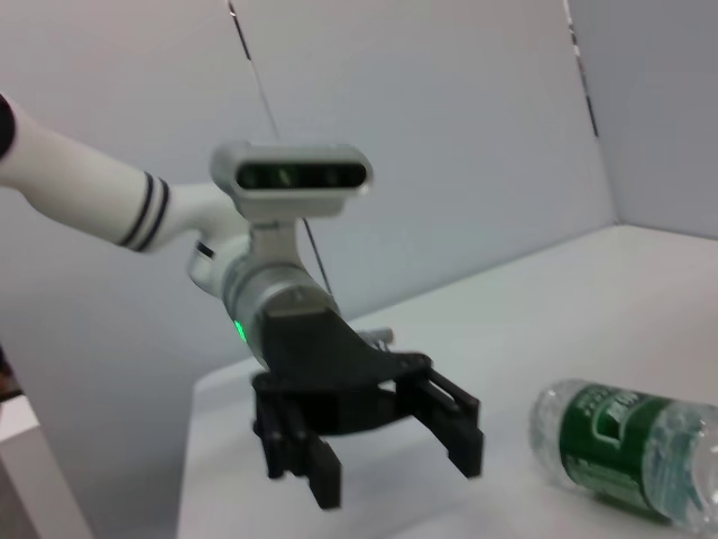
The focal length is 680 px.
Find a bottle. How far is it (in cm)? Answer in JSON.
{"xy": [642, 449], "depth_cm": 34.0}
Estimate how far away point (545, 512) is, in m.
0.40
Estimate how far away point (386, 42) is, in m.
0.82
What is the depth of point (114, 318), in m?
0.82
